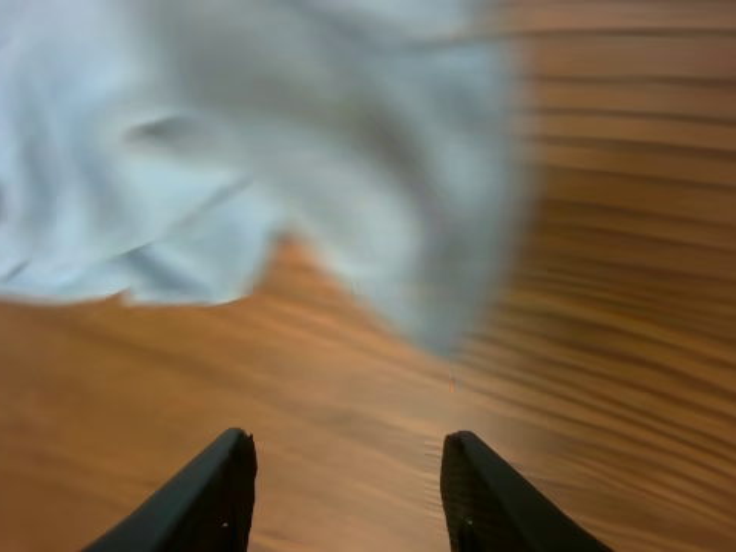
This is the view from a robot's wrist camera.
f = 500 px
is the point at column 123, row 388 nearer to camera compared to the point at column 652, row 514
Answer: No.
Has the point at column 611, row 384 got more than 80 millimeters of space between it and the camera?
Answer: Yes.
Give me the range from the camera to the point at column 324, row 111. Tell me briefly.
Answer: Maybe 173 millimeters.
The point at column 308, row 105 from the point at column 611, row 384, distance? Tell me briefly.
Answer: Estimated: 143 millimeters.
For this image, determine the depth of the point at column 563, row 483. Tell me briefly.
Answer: About 194 millimeters from the camera.
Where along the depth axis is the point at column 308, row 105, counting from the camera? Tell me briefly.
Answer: I'd say 174 millimeters.
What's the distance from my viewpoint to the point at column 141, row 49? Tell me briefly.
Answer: It's about 187 millimeters away.
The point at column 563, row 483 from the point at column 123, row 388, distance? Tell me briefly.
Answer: Close to 215 millimeters.
